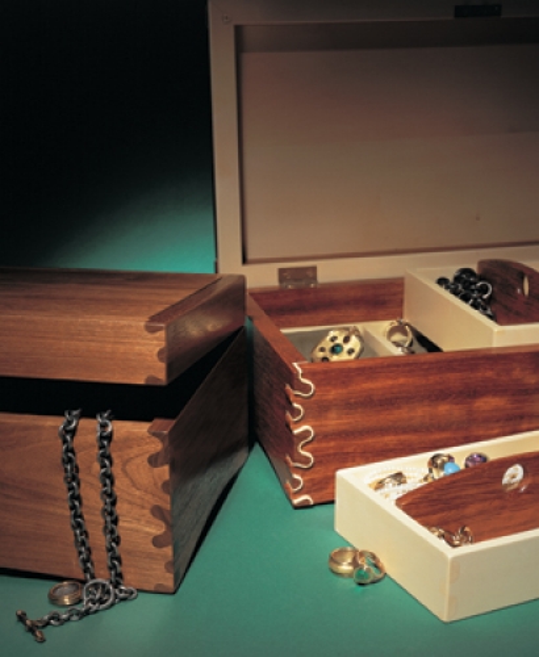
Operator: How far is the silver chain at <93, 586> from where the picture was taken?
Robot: around 86.5cm
